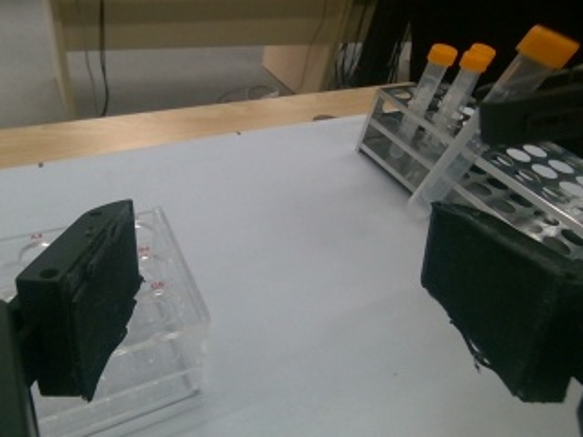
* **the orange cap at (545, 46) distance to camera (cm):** 17.2
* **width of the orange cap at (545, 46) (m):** 0.019
